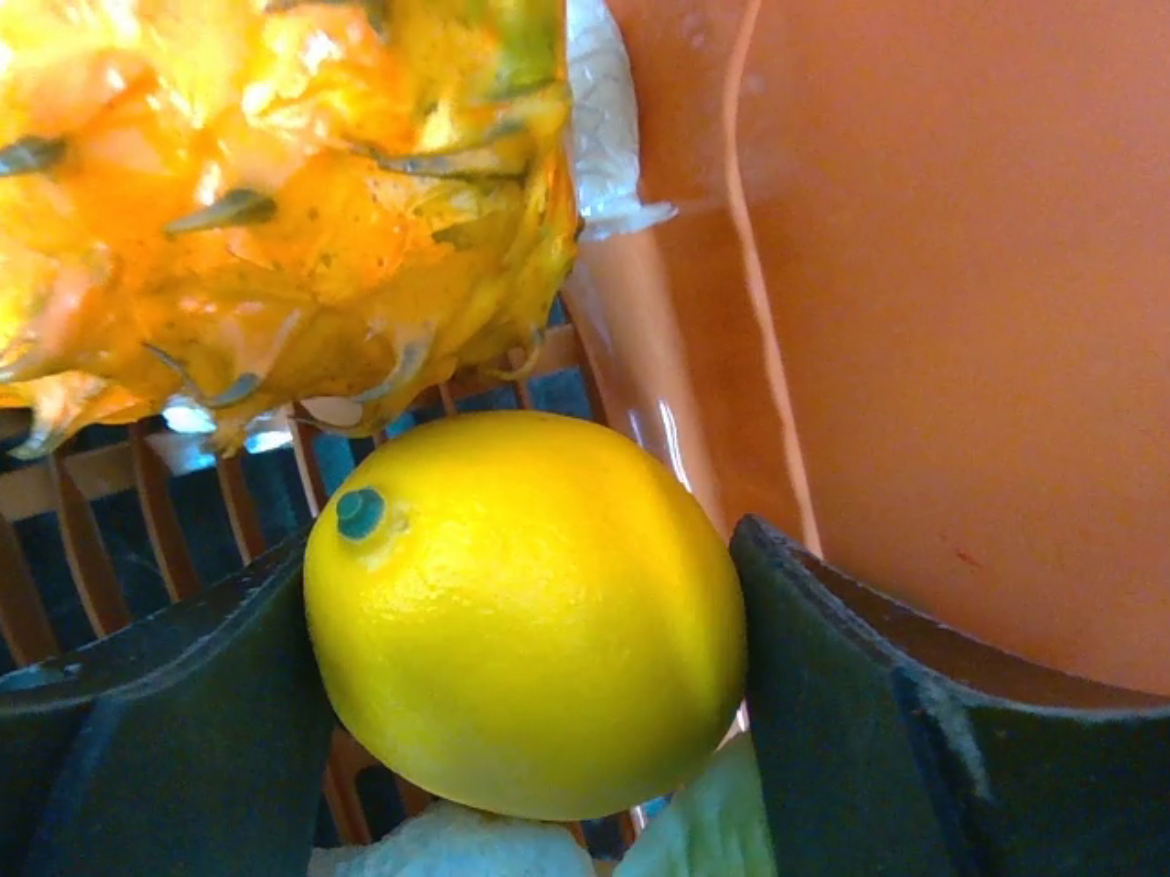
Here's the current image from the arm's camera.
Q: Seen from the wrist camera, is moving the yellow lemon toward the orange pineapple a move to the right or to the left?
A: Left
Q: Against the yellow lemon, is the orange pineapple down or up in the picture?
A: Up
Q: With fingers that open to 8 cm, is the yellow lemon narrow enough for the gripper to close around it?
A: Yes
